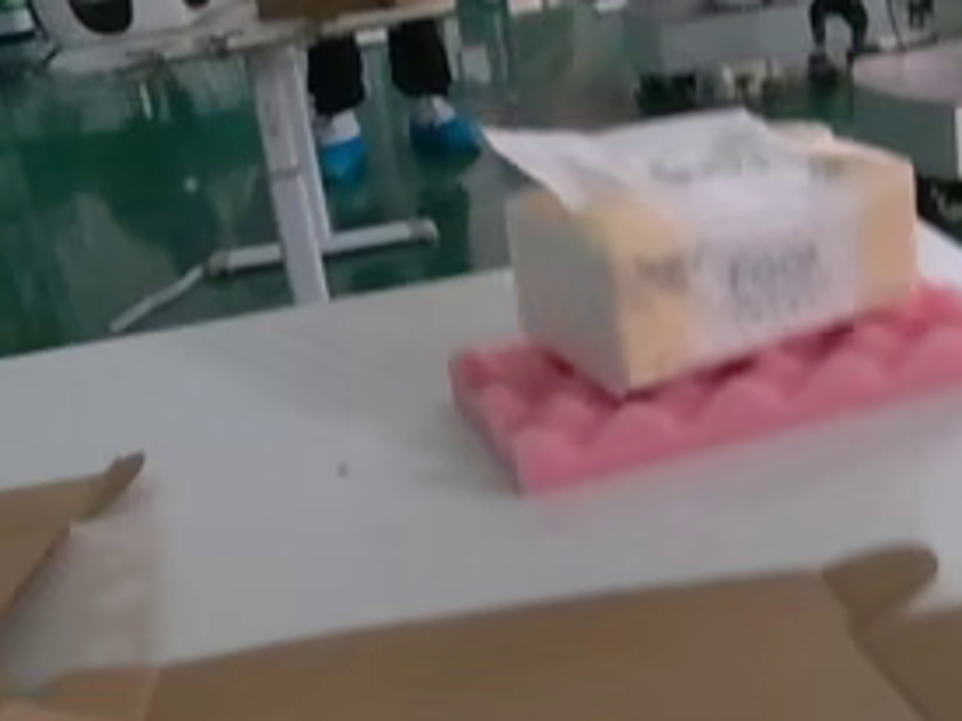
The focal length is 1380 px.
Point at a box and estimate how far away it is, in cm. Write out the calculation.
Pixel: (680, 243)
Endpoints: (515, 265), (913, 234)
Size in the image = √((913 - 515)² + (265 - 234)²) = 399 px
Physical size ≈ 17.5 cm
Distance from the camera = focal length × physical size / size in the image = 1380 × 17.5 / 399 = 60.5 cm
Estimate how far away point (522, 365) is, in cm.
62.0
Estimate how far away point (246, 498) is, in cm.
60.8
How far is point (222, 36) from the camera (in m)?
1.940
